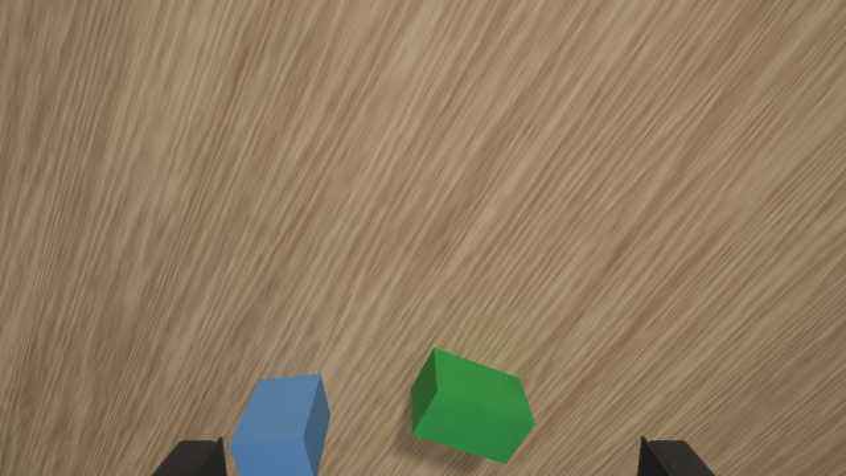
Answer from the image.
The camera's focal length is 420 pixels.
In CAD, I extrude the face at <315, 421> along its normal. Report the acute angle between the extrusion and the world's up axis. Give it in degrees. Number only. 89
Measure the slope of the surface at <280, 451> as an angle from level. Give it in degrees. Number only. 0
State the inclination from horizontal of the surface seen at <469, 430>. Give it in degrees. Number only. 0
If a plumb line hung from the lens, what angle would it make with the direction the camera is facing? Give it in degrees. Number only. 23
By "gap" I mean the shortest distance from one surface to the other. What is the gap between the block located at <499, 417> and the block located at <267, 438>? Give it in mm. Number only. 53
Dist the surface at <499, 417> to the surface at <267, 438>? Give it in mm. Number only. 118
